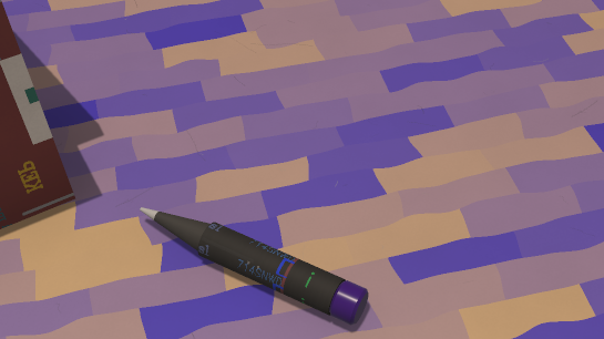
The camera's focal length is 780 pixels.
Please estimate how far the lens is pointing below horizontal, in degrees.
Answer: Roughly 49°
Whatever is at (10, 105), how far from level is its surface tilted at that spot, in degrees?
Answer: Roughly 90°
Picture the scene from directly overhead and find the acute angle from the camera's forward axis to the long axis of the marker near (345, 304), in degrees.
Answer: Roughly 61°
